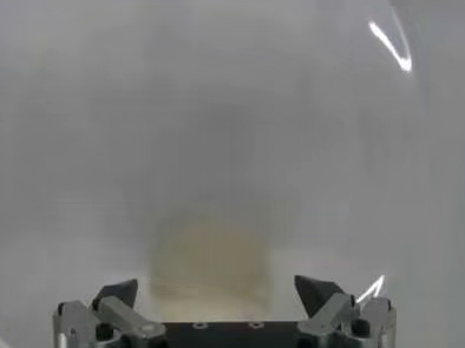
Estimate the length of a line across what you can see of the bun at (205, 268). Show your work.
Real size ≈ 8.0 cm
Endpoints: (150, 270), (268, 266)
Size in pixels = √((268 - 150)² + (270 - 266)²) = 118 px
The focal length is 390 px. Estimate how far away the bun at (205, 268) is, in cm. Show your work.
Depth = focal length · real size / size in pixels = 390 · 8.0 / 118 = 26.4 cm
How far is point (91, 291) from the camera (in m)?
0.236
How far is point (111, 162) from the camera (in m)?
0.234
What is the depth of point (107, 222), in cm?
23.7
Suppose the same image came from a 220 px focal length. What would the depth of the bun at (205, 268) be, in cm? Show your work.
Depth = focal length · real size / size in pixels = 220 · 8.0 / 118 = 14.9 cm
